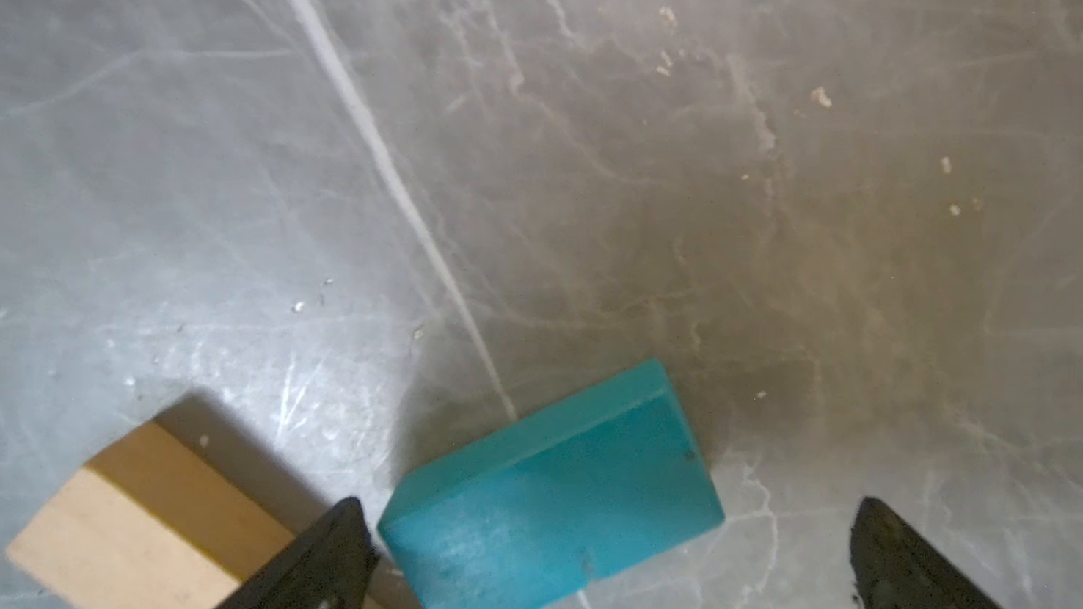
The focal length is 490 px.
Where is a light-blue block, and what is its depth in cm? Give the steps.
Location: (578, 491)
Endpoints: (404, 571), (693, 439)
Apparent size = √((693 − 404)² + (571 − 439)²) = 318 px
Actual size ≈ 5.9 cm
Depth = focal length × actual size / apparent size = 490 × 5.9 / 318 = 9.1 cm
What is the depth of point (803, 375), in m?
0.107
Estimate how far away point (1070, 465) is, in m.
0.114
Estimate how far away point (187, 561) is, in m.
0.093
